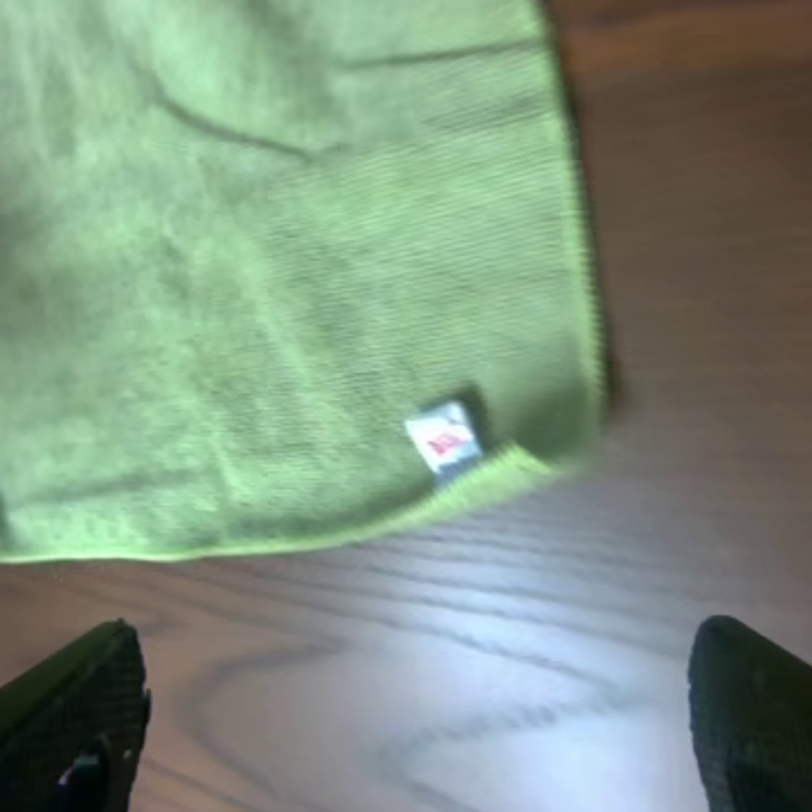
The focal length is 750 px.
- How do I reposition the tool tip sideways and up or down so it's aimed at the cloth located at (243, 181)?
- left: 6.0 centimeters, up: 3.3 centimeters
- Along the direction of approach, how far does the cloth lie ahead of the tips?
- ~20.3 centimeters
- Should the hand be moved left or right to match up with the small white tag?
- right
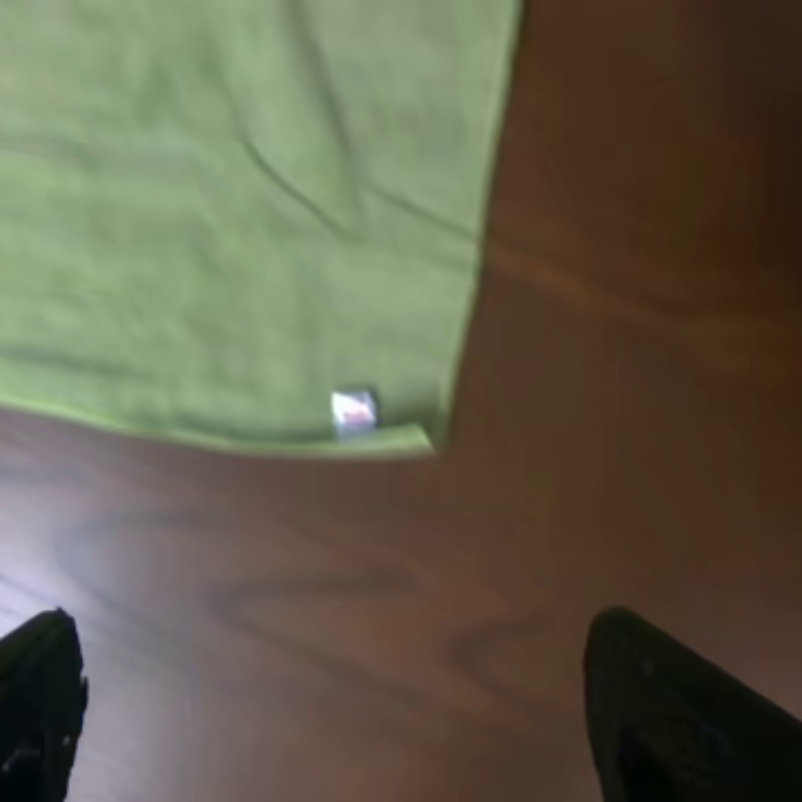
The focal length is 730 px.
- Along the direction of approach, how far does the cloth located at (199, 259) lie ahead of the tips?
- ~32.9 centimeters
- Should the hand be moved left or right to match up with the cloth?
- left
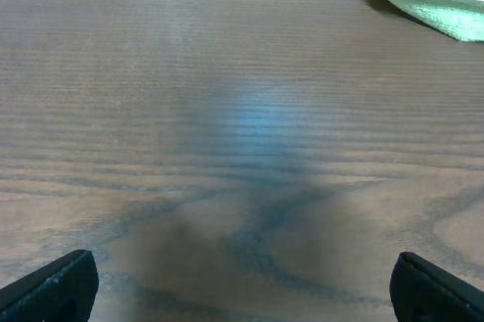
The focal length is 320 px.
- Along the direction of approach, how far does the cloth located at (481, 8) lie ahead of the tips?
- ~23.8 centimeters
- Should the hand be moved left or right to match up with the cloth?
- right
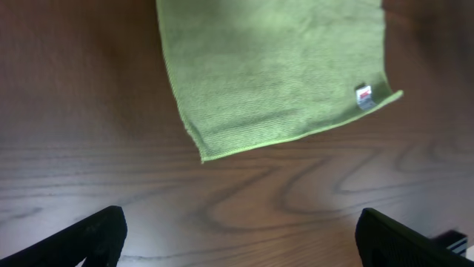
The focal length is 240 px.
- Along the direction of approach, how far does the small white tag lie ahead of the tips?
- ~24.0 centimeters
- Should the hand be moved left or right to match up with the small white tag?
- right
